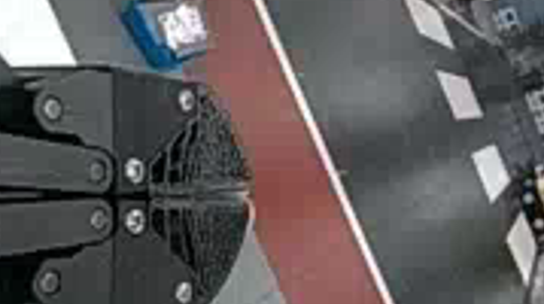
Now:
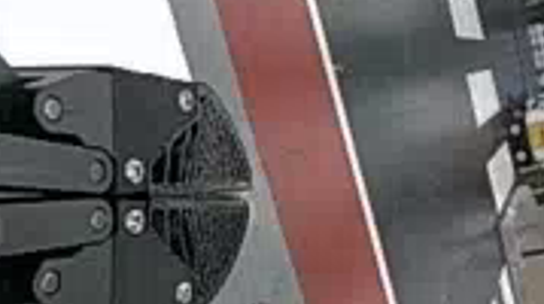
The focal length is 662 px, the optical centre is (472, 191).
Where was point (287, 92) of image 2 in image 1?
[294, 207]
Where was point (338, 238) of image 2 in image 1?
out of view
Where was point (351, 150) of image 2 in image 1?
[366, 252]
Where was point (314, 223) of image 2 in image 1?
out of view
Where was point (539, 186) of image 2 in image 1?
out of view
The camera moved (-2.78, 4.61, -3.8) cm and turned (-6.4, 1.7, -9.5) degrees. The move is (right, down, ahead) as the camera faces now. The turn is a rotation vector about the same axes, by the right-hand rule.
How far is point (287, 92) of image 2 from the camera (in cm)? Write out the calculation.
Match in image 1: (294, 207)
Lens distortion: small
Corrected for the turn = (294, 207) rotated by (6.4, -1.7, 9.5) degrees = (278, 101)
Shift in x = 278 - 287 = -9 px, too small to triangulate
Depth by eye ≈ 273.1 cm
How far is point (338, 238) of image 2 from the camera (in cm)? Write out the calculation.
Match in image 1: out of view, so can't triangulate
Depth by eye ≈ 294.7 cm
